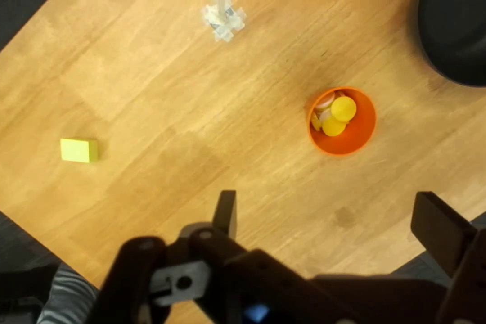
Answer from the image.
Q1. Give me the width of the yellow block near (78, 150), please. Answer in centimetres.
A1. It's about 2.9 centimetres across.

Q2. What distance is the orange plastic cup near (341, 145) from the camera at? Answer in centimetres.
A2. The camera is 39.7 centimetres from the orange plastic cup near (341, 145).

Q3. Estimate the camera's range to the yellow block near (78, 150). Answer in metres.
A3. 0.421 metres.

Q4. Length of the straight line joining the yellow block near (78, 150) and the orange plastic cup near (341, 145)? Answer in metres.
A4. They're about 0.329 metres apart.

